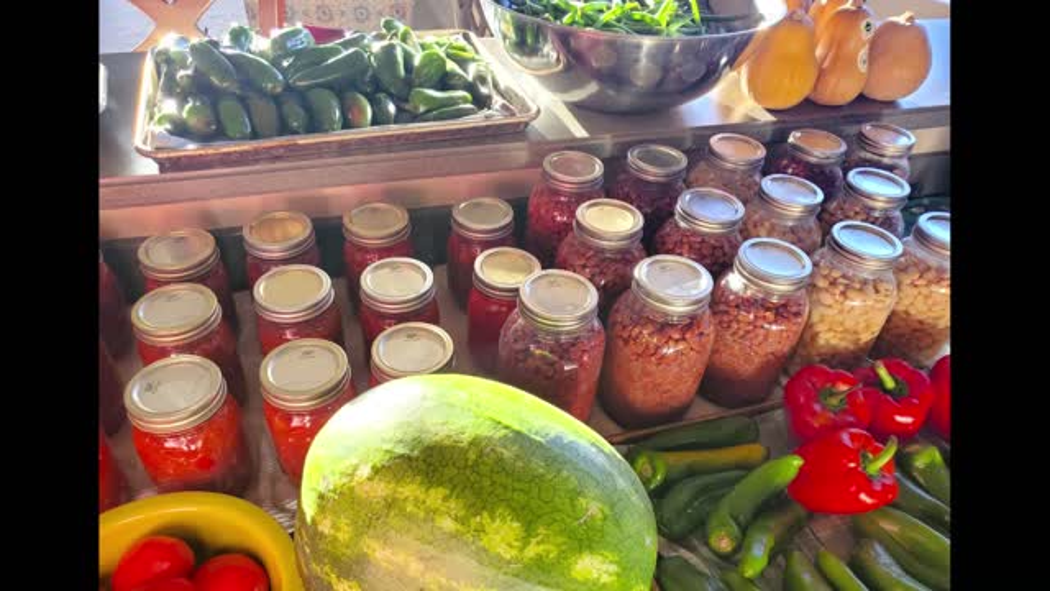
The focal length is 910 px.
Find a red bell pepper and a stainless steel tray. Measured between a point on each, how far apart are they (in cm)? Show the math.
Red bell pepper: at (845, 473), depth ≈ 80.7 cm
Stainless steel tray: at (332, 142), depth ≈ 94.9 cm
Gap across the image ≈ 57.8 cm
Depth gap = 94.9 − 80.7 = 14.2 cm
Distance = √(gap across the image² + depth gap²) = √(57.8² + 14.2²) = 59.5 cm
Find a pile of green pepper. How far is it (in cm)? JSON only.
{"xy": [314, 81], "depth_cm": 103.6}
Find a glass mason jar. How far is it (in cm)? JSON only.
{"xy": [658, 342], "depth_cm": 82.8}
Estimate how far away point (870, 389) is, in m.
0.896
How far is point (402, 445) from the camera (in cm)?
63.1
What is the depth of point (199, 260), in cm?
86.3
